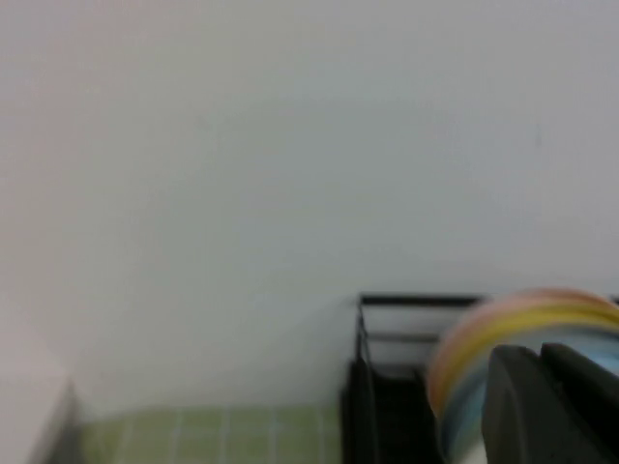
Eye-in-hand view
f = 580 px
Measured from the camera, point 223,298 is 62 cm away.
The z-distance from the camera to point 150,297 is 61 cm.
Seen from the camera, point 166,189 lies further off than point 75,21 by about 8 cm.
